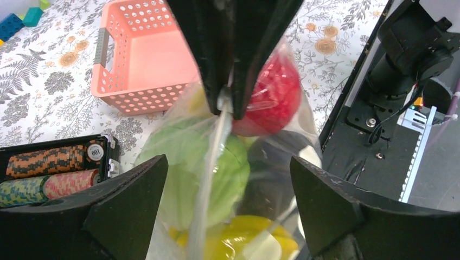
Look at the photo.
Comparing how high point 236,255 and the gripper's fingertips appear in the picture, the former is lower.
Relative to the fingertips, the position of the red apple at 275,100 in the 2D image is higher.
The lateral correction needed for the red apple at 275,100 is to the right.
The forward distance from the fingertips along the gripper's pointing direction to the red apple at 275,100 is 3.6cm.
